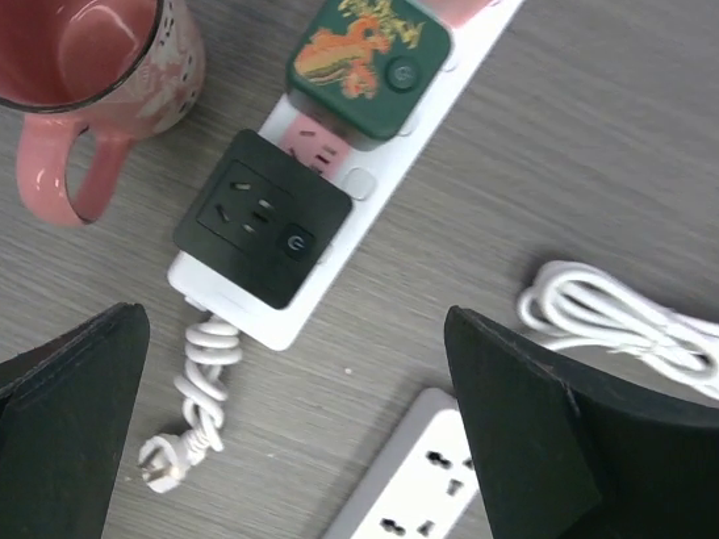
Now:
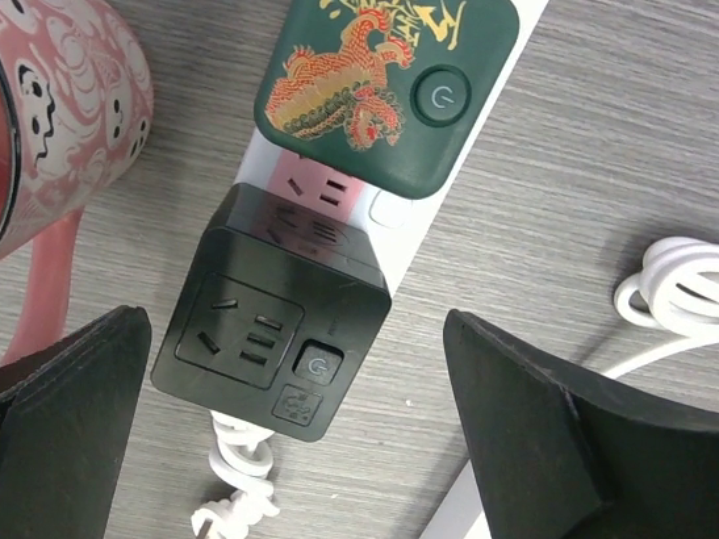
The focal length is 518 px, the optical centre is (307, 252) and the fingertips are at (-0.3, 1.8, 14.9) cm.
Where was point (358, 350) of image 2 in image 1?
[325, 236]
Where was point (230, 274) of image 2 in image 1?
[249, 164]
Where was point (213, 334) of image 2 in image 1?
[227, 208]
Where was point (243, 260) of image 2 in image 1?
[261, 157]
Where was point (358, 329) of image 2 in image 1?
[328, 220]
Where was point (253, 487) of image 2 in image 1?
[207, 408]
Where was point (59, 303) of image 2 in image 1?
[108, 191]
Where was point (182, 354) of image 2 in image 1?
[201, 219]
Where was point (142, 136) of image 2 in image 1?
[190, 102]
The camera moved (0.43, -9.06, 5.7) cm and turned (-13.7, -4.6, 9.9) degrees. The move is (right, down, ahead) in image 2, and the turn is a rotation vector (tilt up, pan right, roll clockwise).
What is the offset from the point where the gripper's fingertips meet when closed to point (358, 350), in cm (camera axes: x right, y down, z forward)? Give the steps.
Match in image 1: (325, 236)
Lens distortion: small
With the camera's turn undone = (325, 236) rotated by (13.7, 4.6, -9.9) degrees = (354, 102)
Disparity in y = 102 - 350 = -248 px
Pixels from centre = 102 - 252 = -150 px
Depth = (focal length * move down - pixels from centre * move ahead) / disparity = (518 * (-9.06) - (-150) * 5.7) / (-248) = (-4693.08 - (-855)) / (-248) = -3838.08 / (-248) = 15.5 cm
Right of the camera = (x - centre x) * depth / focal length = (358 - 307) * 15.5 / 518 = 1.5 cm
Down from the camera = (y - centre y) * depth / focal length = (350 - 252) * 15.5 / 518 = 2.9 cm
From the fingertips = (right, down, depth) - fingertips = (1.5, 2.9, 15.5) - (-0.3, 1.8, 14.9) = (1.8, 1.1, 0.6) cm
Between the fingers? maybe
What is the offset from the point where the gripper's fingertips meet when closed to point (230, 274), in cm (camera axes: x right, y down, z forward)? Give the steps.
Match in image 1: (249, 164)
Lens distortion: small
With the camera's turn undone = (249, 164) rotated by (13.7, 4.6, -9.9) degrees = (262, 39)
Disparity in y = 39 - 274 = -235 px
Pixels from centre = 39 - 252 = -213 px
Depth = (focal length * move down - pixels from centre * move ahead) / disparity = (518 * (-9.06) - (-213) * 5.7) / (-235) = (-4693.08 - (-1214.1)) / (-235) = -3478.98 / (-235) = 14.8 cm
Right of the camera = (x - centre x) * depth / focal length = (230 - 307) * 14.8 / 518 = -2.2 cm
Down from the camera = (y - centre y) * depth / focal length = (274 - 252) * 14.8 / 518 = 0.6 cm
From the fingertips = (right, down, depth) - fingertips = (-2.2, 0.6, 14.8) - (-0.3, 1.8, 14.9) = (-1.9, -1.2, -0.1) cm
Between the fingers? maybe
